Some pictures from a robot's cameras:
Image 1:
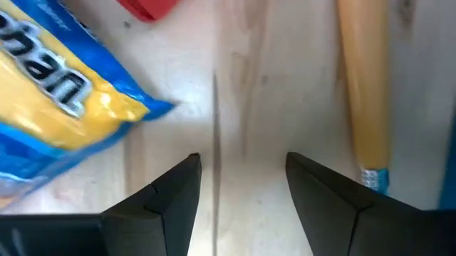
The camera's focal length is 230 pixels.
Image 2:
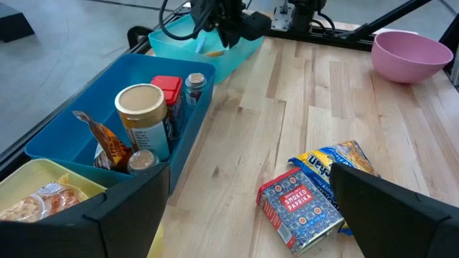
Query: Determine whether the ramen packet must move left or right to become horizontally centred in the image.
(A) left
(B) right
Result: A
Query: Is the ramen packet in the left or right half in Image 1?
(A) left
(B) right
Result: A
